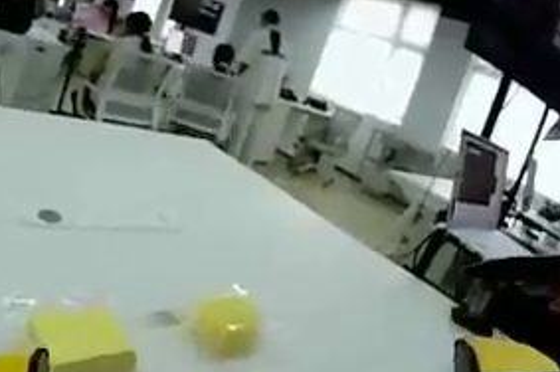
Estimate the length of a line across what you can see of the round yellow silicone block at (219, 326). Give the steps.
True size ≈ 7.8 cm
Edge pixels: (192, 326), (260, 326)
Apparent size = 260 − 192 = 68 px
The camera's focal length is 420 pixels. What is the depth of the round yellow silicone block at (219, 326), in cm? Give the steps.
Distance = focal length × true size ÷ apparent size = 420 × 7.8 ÷ 68 = 48.2 cm
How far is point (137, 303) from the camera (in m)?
0.48
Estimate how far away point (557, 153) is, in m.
3.75
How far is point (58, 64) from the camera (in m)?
3.02
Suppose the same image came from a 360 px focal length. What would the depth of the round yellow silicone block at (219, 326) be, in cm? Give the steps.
Distance = focal length × true size ÷ apparent size = 360 × 7.8 ÷ 68 = 41.3 cm
